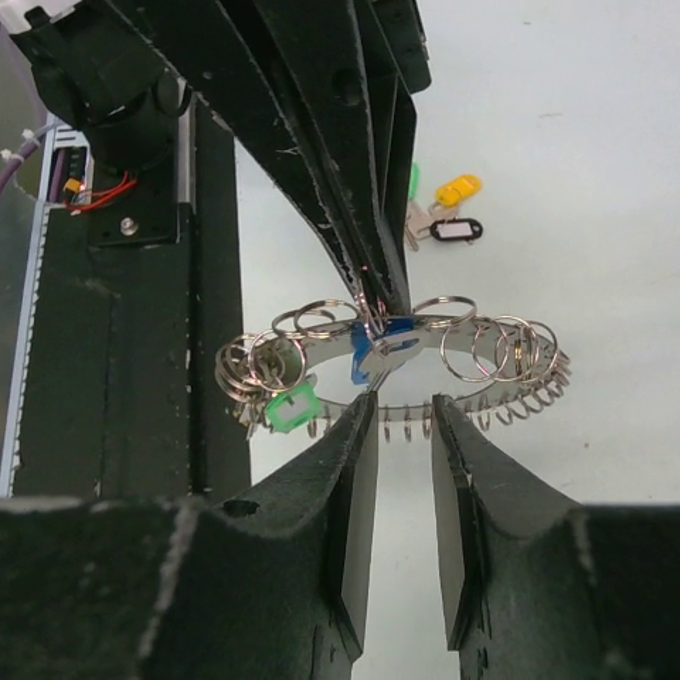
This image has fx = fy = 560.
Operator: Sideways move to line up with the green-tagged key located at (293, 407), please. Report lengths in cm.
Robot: left: 4.4 cm
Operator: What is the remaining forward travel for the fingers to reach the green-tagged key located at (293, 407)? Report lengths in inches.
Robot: 1.5 in
